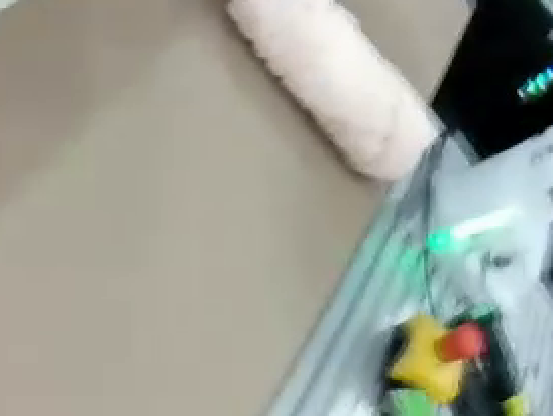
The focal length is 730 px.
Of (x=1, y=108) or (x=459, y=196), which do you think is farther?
(x=459, y=196)

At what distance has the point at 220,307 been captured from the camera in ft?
1.554

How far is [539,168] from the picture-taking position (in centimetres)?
90.9

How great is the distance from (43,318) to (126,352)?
0.055 metres

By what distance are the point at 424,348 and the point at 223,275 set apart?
1.215 ft

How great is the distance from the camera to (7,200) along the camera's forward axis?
39.4cm

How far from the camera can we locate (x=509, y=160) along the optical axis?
0.952 meters

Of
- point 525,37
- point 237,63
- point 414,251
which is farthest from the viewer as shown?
point 525,37

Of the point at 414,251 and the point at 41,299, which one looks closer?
the point at 41,299

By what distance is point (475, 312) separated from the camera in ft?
3.010

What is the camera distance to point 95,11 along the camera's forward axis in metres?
0.500

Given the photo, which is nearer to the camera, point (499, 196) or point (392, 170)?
point (392, 170)

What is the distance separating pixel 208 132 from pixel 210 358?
0.170 m

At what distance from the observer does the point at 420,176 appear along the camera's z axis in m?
0.998

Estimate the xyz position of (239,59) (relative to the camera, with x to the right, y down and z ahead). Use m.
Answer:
(-0.029, -0.121, 0.590)

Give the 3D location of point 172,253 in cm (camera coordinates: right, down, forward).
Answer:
(-6.6, 2.9, 46.4)

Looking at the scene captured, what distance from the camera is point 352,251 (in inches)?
23.45

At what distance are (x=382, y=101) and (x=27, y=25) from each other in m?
0.290

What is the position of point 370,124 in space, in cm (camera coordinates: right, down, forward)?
(7.8, -6.8, 59.4)

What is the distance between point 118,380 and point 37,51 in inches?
8.54

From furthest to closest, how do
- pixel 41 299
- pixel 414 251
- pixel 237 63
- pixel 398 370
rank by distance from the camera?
pixel 414 251, pixel 398 370, pixel 237 63, pixel 41 299

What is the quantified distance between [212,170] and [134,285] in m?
0.121

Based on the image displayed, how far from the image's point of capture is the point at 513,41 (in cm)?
186.5
